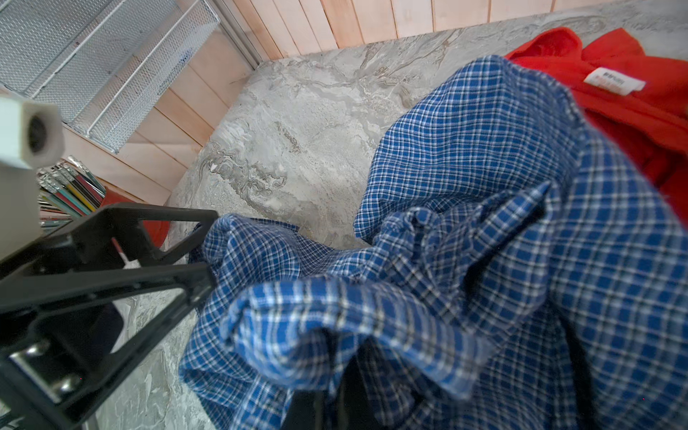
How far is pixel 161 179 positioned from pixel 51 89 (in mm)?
234

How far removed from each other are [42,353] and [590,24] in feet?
1.600

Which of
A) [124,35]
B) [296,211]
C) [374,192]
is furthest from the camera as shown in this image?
[124,35]

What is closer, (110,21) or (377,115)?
(377,115)

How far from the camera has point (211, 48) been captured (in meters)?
0.602

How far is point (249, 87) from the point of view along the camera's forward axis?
599 mm

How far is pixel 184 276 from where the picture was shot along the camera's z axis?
118 millimetres

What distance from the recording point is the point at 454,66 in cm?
31.7

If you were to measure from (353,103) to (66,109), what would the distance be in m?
0.497

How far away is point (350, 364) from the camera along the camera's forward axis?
7.6 cm

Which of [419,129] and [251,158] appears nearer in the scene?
[419,129]

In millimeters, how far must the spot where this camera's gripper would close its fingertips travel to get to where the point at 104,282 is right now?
96

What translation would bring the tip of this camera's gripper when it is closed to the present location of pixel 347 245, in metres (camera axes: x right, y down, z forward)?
(0.022, -0.013, 0.182)

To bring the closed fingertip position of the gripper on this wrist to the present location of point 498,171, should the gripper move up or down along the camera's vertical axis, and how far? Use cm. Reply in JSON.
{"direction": "up", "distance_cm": 7.1}

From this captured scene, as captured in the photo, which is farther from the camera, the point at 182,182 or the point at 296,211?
the point at 182,182

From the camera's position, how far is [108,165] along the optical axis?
520mm

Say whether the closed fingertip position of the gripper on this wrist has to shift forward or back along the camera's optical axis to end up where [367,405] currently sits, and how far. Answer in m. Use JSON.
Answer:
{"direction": "back", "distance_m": 0.033}

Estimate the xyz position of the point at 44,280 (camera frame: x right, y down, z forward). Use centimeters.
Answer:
(-11.2, 2.6, 9.5)

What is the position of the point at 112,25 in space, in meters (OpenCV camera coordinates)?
(-0.391, -0.316, 0.437)

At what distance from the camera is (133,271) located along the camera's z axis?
109 mm

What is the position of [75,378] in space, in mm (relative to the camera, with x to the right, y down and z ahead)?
(-109, 68, 104)

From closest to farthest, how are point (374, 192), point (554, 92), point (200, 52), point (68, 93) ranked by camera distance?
point (554, 92), point (374, 192), point (68, 93), point (200, 52)

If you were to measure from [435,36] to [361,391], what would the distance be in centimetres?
43.9

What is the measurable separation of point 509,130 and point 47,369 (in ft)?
0.771

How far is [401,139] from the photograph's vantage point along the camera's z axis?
0.589ft

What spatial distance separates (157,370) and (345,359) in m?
0.386

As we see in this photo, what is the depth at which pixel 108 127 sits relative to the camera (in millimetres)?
414
